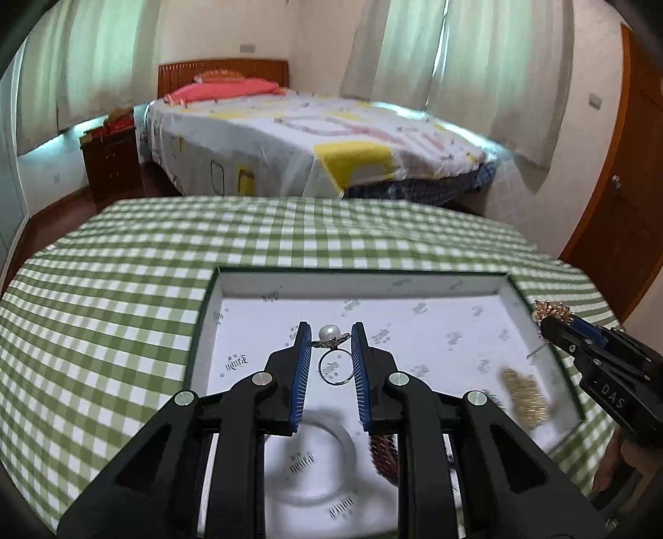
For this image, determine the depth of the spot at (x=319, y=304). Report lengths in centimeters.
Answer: roughly 23.7 cm
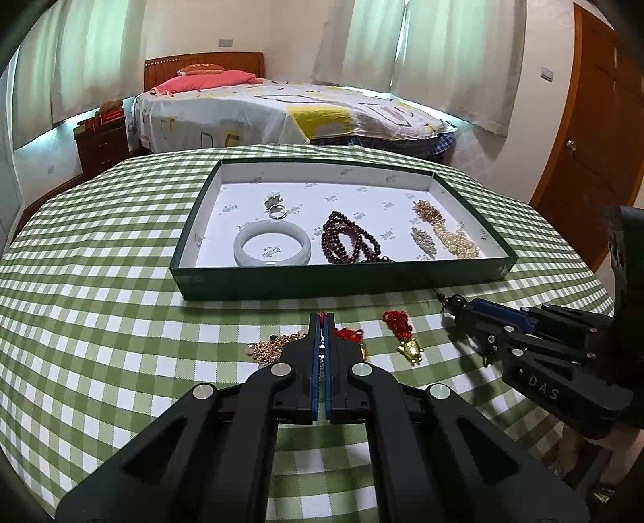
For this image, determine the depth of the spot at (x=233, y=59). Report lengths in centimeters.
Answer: roughly 183.3 cm
